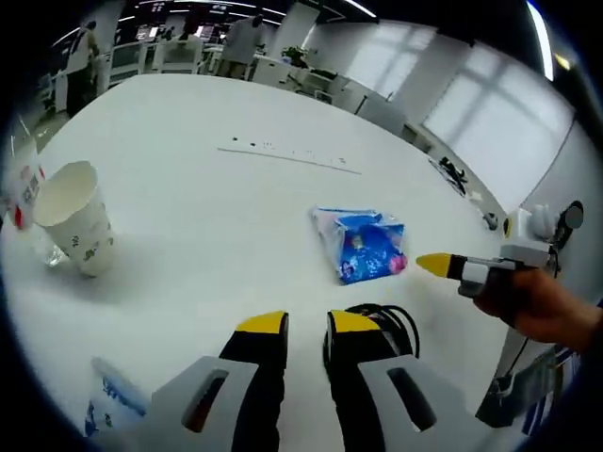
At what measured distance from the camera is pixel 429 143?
2071mm

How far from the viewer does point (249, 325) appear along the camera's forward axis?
0.088 meters

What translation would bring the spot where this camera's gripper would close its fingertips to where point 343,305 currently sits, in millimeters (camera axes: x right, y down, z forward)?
(39, 35, 72)

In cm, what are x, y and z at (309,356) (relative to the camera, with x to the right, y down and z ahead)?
(0.1, 11.5, 14.7)

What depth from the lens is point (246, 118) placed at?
38.7cm

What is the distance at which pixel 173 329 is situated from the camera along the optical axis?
11.5 cm

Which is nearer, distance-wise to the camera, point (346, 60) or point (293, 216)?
point (293, 216)

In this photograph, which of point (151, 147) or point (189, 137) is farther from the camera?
point (189, 137)

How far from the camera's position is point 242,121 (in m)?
0.371

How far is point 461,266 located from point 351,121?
2.585 feet

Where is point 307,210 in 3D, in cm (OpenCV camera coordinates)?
(-0.1, -1.9, 26.8)

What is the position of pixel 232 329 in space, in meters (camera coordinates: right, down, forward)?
(-0.062, 0.085, 0.138)

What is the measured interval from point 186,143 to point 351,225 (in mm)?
280

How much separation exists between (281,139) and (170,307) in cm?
35.1

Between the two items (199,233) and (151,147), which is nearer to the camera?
(199,233)

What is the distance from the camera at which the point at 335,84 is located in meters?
2.583

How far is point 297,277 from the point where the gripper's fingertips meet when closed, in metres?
0.073

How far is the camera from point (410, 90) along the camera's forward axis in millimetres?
2292

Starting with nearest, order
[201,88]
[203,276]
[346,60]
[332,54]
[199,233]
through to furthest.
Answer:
[203,276] → [199,233] → [201,88] → [346,60] → [332,54]

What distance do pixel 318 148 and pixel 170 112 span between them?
1.129ft

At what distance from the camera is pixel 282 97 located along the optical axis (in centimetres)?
61.7

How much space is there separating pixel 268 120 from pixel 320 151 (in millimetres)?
150

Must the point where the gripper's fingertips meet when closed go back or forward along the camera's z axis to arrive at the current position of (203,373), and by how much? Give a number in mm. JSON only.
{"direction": "back", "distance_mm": 76}

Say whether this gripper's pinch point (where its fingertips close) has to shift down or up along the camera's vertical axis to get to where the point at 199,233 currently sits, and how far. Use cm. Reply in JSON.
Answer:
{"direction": "up", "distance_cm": 4.2}

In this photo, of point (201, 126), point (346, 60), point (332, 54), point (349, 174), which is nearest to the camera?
point (201, 126)

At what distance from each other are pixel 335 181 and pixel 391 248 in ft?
0.516

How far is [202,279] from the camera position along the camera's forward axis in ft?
0.502
